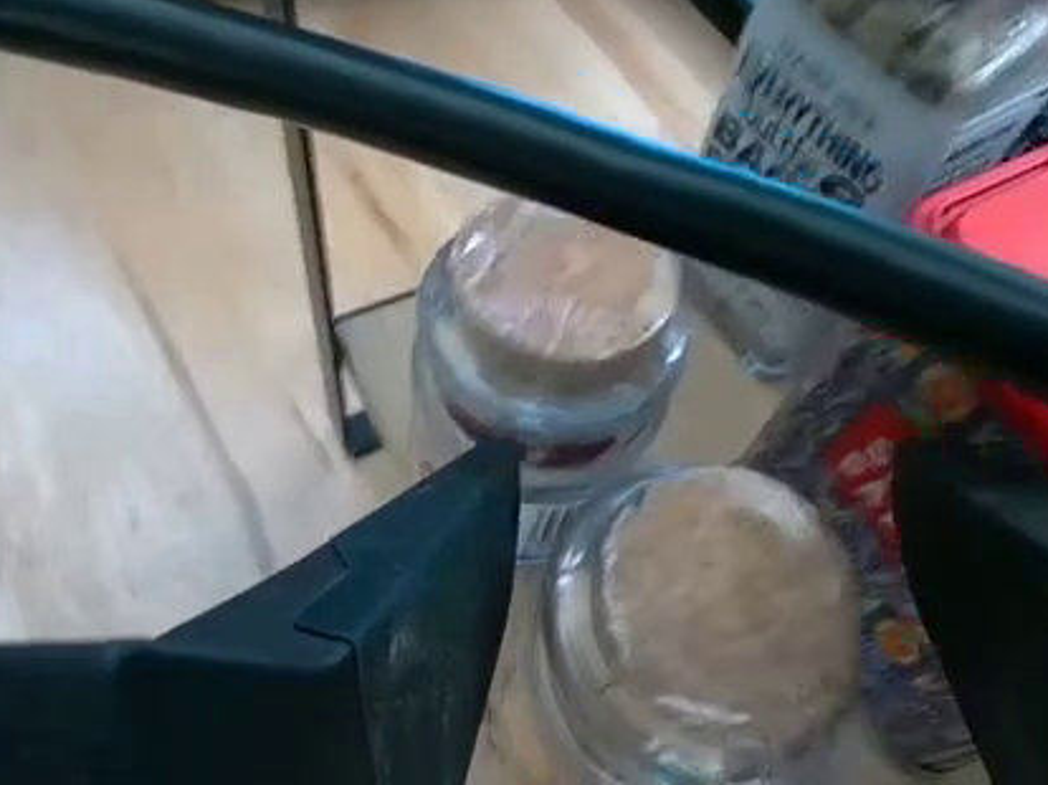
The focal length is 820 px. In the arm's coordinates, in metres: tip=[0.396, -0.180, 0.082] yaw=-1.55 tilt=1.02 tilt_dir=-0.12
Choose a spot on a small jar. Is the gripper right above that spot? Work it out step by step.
Small jar: at (502, 340)
Where the gripper would land: (585, 664)
Error right in the picture ≈ -0.030 m
Error up in the picture ≈ 0.015 m
Picture right, in the arm's axes = (cos(yaw), sin(yaw)) = (cos(-1.55), sin(-1.55)) = (0.021, -1.000)
Picture up, in the arm's axes = (-sin(yaw), cos(yaw)) = (1.000, 0.021)
Move = error right × picture right + error up × picture up = -0.030 × (0.021, -1.000) + 0.015 × (1.000, 0.021) = (0.014, 0.030) m
New position = tip + move = (0.396, -0.180) + (0.014, 0.030) = (0.410, -0.150) m
Length of the move = √(0.014² + 0.030²) = 0.033 m
Lined up (within 0.02 m)? 0.033 ≥ 0.02, so no
